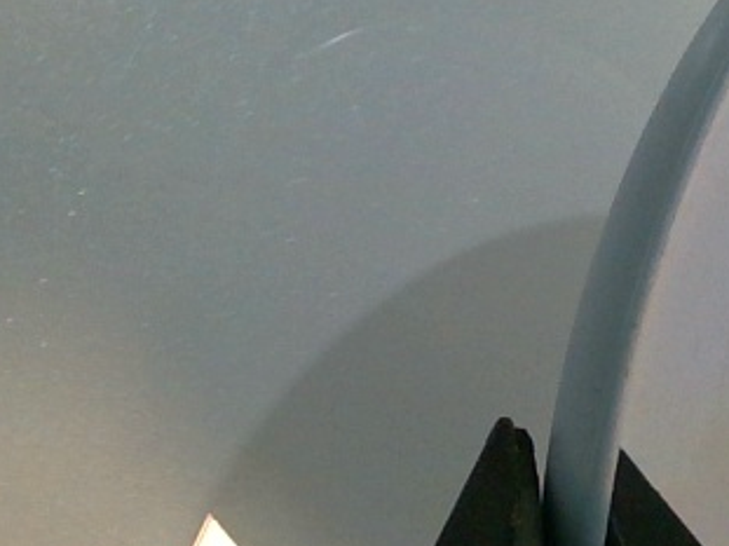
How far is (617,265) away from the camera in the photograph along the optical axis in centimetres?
8.5

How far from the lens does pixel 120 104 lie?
162 mm

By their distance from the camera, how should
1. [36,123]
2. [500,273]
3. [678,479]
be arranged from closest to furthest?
[678,479] < [36,123] < [500,273]

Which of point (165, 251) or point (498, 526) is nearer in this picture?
point (498, 526)

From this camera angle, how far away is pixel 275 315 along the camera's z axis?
17.3 cm

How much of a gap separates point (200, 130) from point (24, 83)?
2.9 centimetres

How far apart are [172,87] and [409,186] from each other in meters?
0.048

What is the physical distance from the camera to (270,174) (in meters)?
0.172

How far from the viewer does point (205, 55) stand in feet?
0.546

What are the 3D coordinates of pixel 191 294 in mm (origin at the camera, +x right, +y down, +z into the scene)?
(-30, 4, 167)

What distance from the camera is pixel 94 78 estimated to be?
0.161 m

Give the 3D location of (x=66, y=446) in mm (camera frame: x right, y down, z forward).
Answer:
(-49, 29, 161)

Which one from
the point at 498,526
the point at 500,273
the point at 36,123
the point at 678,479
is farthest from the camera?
the point at 500,273

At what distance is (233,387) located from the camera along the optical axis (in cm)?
17.0

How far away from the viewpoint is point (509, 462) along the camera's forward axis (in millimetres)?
87

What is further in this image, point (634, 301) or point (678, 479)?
point (678, 479)

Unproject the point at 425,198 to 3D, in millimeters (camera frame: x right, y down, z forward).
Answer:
(12, -15, 183)

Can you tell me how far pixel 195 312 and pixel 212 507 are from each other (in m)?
0.035

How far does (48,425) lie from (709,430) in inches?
4.15

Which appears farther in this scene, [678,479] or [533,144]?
[533,144]

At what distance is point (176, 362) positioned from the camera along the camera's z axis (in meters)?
0.166

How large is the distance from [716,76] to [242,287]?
0.104 meters

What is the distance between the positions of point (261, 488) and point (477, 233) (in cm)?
6.4
